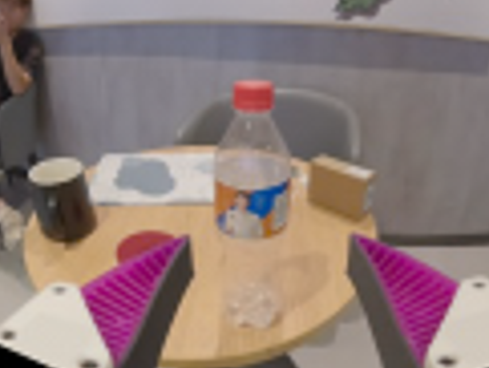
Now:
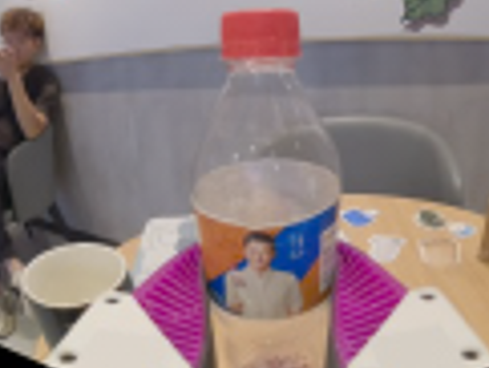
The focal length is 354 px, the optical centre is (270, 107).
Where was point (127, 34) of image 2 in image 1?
[103, 7]
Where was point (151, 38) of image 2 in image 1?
[123, 11]
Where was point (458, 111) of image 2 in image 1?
[382, 92]
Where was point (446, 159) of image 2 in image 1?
[352, 132]
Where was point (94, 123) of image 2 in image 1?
[72, 82]
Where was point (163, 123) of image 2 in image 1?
[130, 84]
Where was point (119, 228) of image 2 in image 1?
hidden
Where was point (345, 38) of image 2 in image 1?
[284, 22]
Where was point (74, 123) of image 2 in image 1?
[54, 81]
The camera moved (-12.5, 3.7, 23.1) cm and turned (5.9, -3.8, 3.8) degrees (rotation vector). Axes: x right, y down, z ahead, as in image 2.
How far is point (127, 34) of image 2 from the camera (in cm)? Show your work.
In image 1: (103, 7)
Lens distortion: too large to triangulate
Depth by eye ≈ 138.2 cm
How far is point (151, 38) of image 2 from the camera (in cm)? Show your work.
In image 1: (123, 11)
Lens distortion: too large to triangulate
Depth by eye ≈ 135.8 cm
